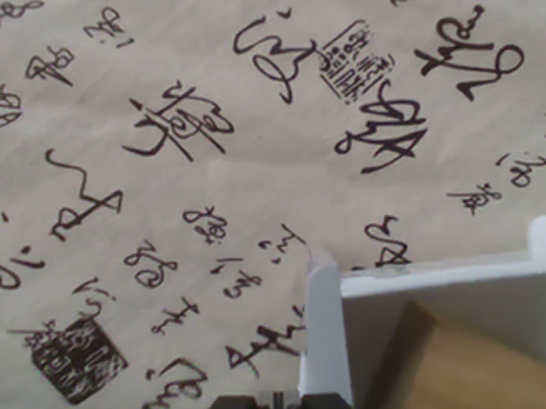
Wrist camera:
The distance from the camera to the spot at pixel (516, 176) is 13.3 inches.
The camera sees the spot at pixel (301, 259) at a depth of 13.2 inches.
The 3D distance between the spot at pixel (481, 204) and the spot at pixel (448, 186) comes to 0.7 inches.
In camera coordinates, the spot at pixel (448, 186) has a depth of 13.2 inches.
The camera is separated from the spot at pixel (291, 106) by 13.1 inches.
